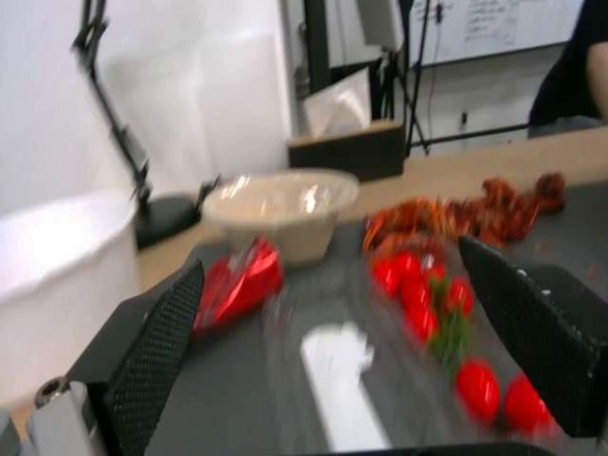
What's the 3D distance pixel <298, 346> to pixel <24, 25>?

72.2 centimeters

How far is pixel <426, 280> from pixel <557, 112>?

185.0 centimeters

Between pixel <557, 112> and pixel <426, 280>, what's closest to the camera?

pixel <426, 280>

